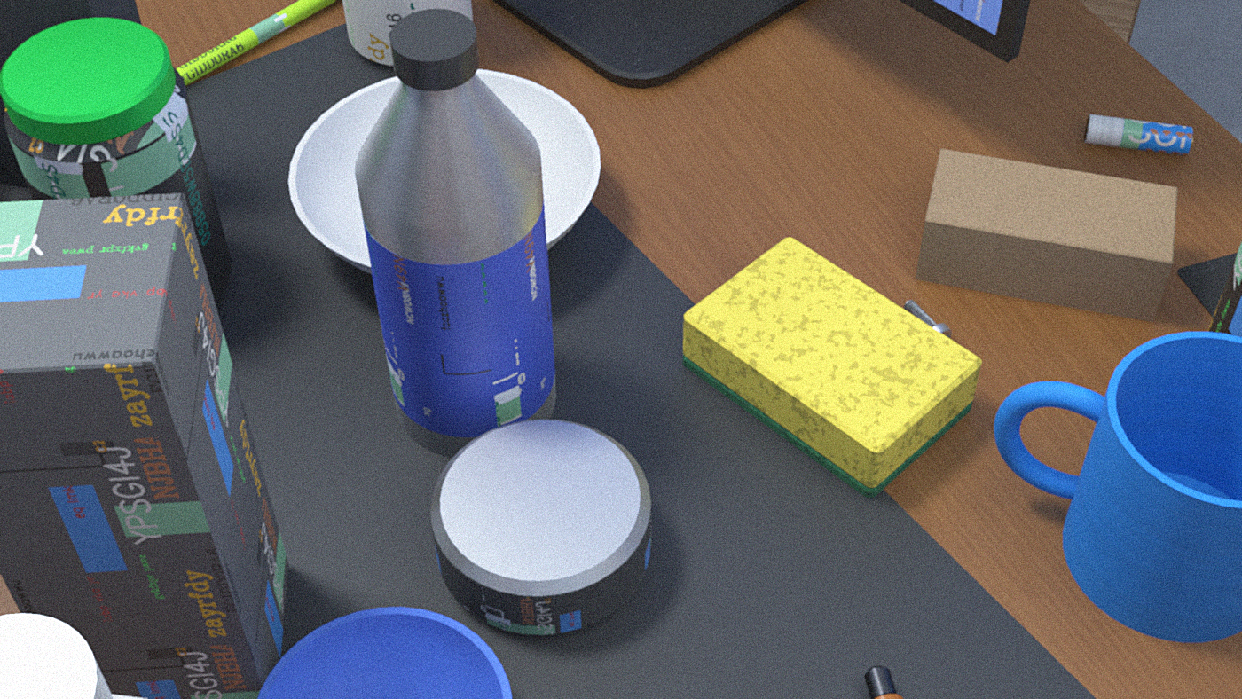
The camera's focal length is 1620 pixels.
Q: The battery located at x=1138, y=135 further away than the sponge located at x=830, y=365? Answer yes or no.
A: yes
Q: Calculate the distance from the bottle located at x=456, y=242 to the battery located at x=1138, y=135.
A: About 38.6 cm.
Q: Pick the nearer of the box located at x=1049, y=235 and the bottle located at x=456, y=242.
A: Going with the bottle.
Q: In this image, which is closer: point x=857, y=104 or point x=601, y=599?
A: point x=601, y=599
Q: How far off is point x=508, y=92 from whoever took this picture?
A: Approximately 79.8 cm.
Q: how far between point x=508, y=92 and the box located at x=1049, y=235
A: Estimated: 26.8 cm.
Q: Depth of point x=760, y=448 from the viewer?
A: It's about 68.4 cm away.
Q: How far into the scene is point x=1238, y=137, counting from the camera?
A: About 210.6 cm.
